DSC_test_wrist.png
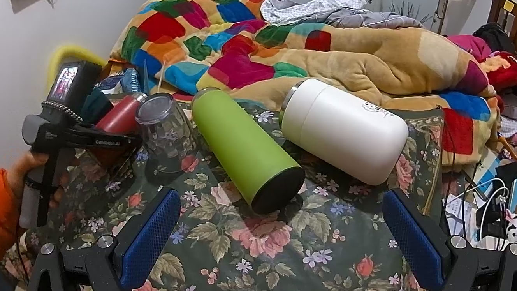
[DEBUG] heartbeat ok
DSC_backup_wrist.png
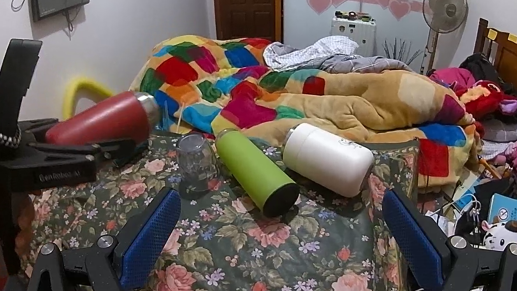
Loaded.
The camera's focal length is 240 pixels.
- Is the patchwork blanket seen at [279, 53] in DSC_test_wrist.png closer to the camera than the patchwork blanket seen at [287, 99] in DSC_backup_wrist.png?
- yep
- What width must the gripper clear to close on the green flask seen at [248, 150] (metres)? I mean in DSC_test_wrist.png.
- 0.061 metres
